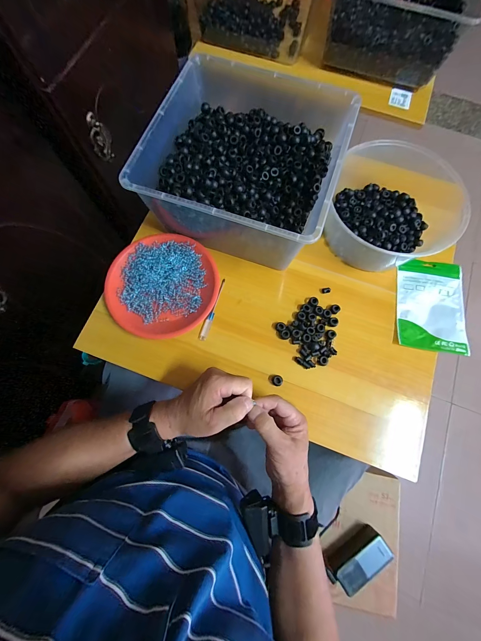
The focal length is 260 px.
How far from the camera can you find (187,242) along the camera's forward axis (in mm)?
475

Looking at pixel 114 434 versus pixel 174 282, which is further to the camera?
pixel 174 282

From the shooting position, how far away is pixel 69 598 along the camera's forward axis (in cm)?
17.9

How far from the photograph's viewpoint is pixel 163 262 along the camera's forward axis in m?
0.470

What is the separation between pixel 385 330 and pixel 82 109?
641mm

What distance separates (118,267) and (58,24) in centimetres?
32.9

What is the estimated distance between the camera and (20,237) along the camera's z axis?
1.566ft

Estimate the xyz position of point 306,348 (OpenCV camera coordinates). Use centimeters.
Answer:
(11.4, 4.9, 44.5)

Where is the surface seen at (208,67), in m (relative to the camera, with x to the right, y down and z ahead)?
(-0.055, -0.432, 0.438)

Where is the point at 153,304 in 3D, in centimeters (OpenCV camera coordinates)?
(-15.7, -2.8, 46.3)

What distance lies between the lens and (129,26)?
0.440 meters

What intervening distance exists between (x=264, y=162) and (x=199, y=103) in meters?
0.175

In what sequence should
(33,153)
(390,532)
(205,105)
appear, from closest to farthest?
(33,153), (205,105), (390,532)

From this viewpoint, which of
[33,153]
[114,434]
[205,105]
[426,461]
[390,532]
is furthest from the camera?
[426,461]

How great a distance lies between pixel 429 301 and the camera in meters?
0.471

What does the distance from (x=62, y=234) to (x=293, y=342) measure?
544mm

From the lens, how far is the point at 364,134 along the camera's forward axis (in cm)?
63.5

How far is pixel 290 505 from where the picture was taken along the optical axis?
0.326m

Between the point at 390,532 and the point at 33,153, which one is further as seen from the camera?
the point at 390,532

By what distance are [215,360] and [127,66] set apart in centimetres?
55.7

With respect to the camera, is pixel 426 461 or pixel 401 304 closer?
pixel 401 304

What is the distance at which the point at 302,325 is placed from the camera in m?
0.450

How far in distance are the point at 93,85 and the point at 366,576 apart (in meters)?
1.057
